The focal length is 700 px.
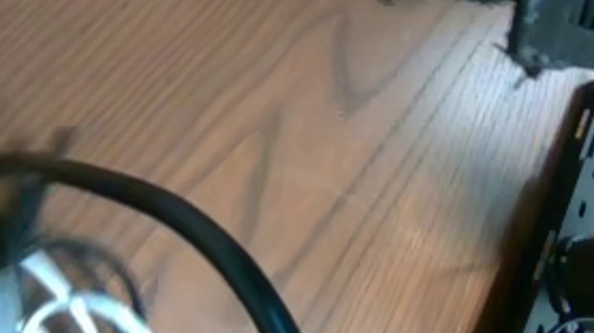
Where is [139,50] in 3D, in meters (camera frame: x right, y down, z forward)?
(-0.073, -0.053, 0.336)

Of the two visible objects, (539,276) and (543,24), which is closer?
(543,24)

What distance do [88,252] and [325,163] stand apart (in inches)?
5.73

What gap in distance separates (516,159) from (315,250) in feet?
0.687

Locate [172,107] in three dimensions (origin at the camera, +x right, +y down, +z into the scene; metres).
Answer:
(-0.059, -0.027, 0.338)

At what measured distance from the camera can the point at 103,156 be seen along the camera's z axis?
0.310 metres

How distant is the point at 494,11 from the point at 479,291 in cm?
21.8

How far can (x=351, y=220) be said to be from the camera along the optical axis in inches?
15.35

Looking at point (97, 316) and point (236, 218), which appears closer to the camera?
point (97, 316)

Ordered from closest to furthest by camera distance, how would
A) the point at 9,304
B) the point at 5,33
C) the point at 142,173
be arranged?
the point at 9,304
the point at 5,33
the point at 142,173

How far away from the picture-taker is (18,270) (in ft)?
0.904

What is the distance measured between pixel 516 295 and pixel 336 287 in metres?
0.153

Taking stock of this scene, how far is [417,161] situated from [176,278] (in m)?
0.186

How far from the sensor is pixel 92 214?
301mm

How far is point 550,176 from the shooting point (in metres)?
0.529

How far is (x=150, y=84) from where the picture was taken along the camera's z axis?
334mm

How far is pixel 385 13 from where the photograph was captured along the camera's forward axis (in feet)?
1.480

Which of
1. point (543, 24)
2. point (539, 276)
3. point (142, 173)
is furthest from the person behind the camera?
point (539, 276)

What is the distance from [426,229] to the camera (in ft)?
1.400

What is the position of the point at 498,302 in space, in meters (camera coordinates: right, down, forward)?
(0.136, 0.092, 0.455)

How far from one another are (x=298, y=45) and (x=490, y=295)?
0.674ft

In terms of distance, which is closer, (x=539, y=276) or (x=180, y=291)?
(x=180, y=291)

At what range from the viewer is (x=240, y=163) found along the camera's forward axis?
0.353 meters
